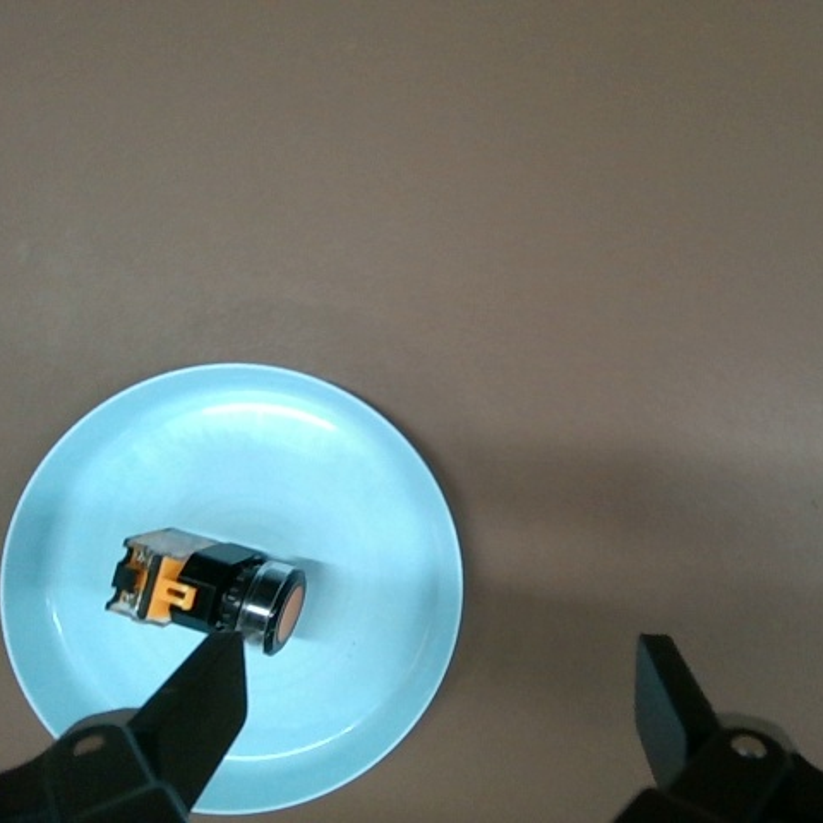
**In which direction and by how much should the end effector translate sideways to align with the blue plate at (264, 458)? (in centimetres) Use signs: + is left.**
8.3

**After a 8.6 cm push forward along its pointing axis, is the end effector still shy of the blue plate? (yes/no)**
Yes.

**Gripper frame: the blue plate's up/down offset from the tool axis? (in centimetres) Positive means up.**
3.4

